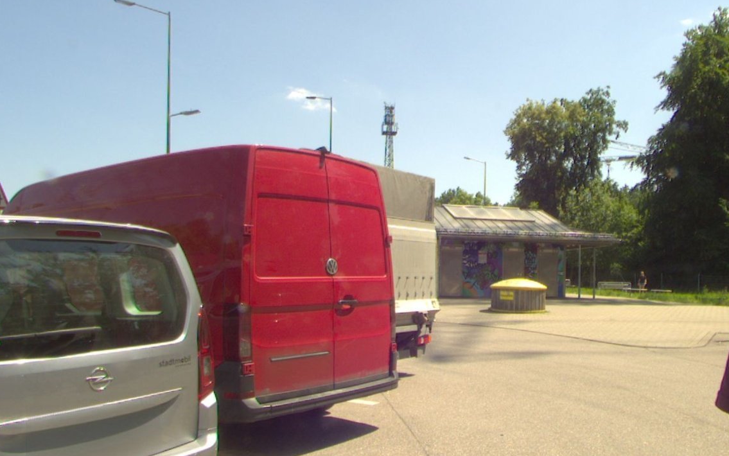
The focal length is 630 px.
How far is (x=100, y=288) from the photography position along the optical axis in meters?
4.37

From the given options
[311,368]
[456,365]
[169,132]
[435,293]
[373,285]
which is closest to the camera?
[311,368]

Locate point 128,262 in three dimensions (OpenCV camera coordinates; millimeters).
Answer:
(-1340, 193, 3774)

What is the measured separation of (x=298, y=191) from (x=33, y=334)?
2.55m

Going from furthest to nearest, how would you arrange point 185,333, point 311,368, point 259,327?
point 311,368 → point 259,327 → point 185,333

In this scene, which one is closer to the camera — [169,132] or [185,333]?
[185,333]

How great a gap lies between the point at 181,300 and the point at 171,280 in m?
0.13

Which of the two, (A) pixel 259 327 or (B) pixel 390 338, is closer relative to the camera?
(A) pixel 259 327

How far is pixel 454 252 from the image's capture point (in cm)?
2886

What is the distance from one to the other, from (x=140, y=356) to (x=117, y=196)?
3115 millimetres

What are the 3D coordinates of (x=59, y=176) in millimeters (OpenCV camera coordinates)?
(-3326, -523, 7409)

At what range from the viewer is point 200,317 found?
4191mm

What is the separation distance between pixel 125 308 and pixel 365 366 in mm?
2198

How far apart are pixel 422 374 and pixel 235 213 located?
5.09 metres

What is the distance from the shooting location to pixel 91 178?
6.84 m

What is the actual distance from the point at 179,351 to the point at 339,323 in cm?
190

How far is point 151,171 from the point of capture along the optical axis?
603 centimetres

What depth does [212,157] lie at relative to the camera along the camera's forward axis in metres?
5.44

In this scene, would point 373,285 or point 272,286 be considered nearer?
point 272,286

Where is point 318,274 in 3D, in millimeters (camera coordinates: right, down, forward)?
(-387, 390, 5496)

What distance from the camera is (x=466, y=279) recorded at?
2895 cm

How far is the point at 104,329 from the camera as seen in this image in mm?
3440

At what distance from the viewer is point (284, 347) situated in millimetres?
5159
